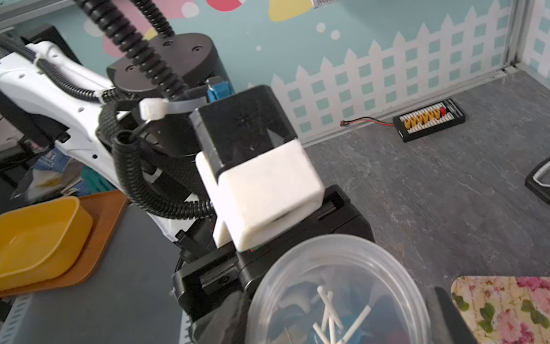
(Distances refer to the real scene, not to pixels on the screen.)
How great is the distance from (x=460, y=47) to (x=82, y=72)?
2.556 ft

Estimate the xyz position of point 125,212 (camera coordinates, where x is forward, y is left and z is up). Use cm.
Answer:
(81.5, 34.1, -8.4)

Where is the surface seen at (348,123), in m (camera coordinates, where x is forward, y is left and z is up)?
(0.768, -0.193, 0.118)

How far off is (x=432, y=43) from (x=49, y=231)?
3.293 feet

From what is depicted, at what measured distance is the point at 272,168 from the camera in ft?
0.351

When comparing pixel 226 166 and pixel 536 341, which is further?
pixel 536 341

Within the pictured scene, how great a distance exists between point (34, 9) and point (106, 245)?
44.5cm

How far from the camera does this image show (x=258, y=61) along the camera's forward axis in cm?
68.7

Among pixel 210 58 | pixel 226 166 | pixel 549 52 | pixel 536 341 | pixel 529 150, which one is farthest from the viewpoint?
pixel 549 52

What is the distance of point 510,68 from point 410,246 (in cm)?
54.4

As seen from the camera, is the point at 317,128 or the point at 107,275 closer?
the point at 107,275

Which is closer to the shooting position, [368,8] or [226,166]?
[226,166]

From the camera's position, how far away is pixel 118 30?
12.7cm

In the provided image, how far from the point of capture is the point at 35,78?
0.361m

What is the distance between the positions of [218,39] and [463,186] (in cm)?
55.9

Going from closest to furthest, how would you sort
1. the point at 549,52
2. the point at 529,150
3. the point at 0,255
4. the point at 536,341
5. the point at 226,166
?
the point at 226,166 → the point at 536,341 → the point at 529,150 → the point at 549,52 → the point at 0,255

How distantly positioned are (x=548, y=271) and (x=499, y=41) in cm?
56.8

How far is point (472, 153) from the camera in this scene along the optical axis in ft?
1.863

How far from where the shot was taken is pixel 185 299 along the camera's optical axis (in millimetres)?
167

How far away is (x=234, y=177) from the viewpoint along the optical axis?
10.6cm

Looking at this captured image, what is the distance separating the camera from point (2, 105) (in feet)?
1.301

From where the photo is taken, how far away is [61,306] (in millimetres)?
701

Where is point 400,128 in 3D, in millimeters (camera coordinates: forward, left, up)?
(663, -288, 93)
